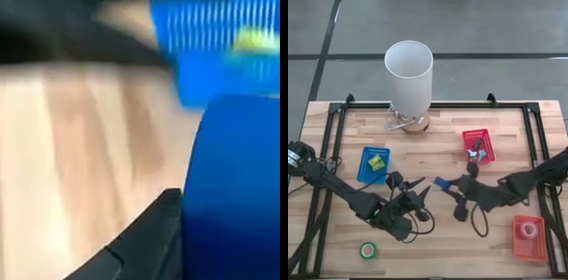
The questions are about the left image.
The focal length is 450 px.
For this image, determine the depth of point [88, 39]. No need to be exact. 138 mm
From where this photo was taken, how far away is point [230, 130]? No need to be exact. 100 mm
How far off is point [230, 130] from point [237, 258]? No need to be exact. 28 mm
